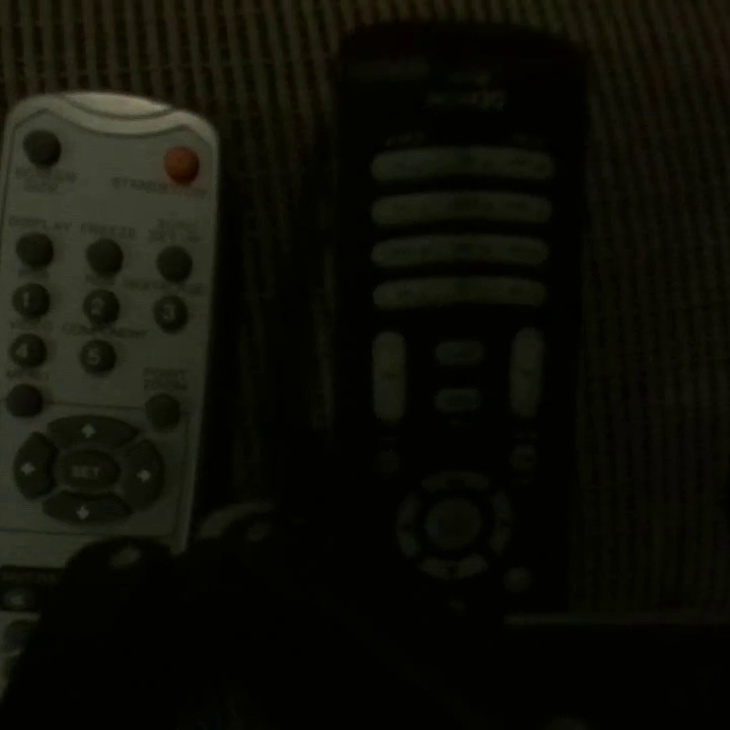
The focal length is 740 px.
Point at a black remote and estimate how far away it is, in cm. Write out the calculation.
Location: (460, 313)
Edge pixels: (338, 320), (580, 320)
Apparent size = 580 − 338 = 242 px
True size ≈ 4.3 cm
Distance from the camera = focal length × true size / apparent size = 740 × 4.3 / 242 = 13.1 cm
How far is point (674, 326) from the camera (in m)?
0.20
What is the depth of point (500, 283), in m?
0.13
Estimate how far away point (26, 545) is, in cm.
16.2
